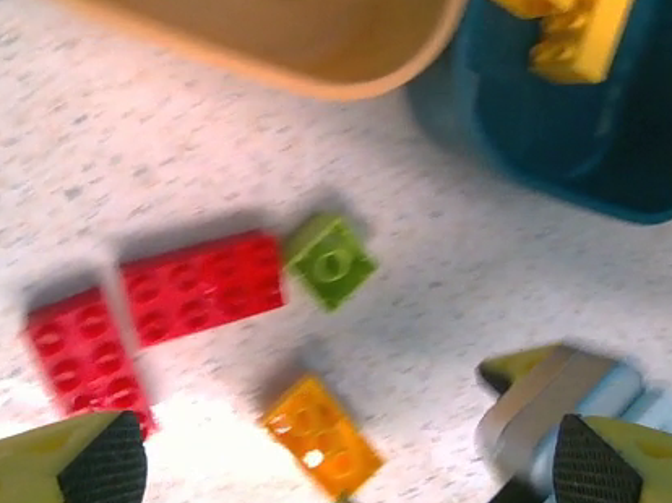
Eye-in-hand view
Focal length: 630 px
**For someone behind the camera facing the same way, is the red lego at (202, 288) on their right-hand side?
A) yes
B) no**
B

**Which edge of the image, left or right, should be trimmed inward to remove the red lego at (202, 288) while keeping the yellow-orange lego at (310, 422)?
A) left
B) right**
A

